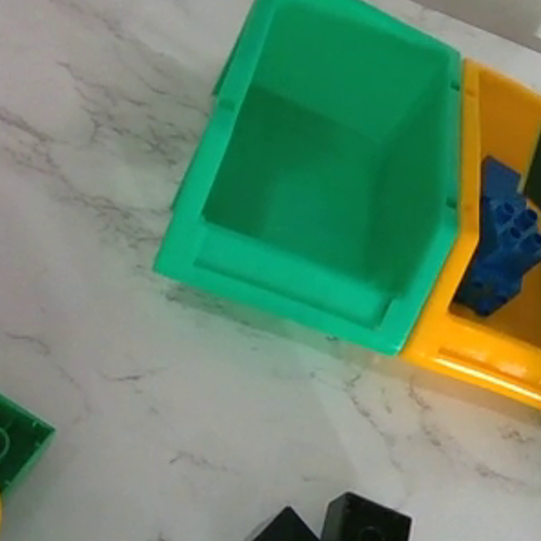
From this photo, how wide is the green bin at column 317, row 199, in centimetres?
Approx. 12.0cm
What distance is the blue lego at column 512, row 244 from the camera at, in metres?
Approx. 0.378m
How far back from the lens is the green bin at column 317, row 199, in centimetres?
Approx. 40.5cm
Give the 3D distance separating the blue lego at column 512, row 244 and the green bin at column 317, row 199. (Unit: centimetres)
Approx. 11.1cm
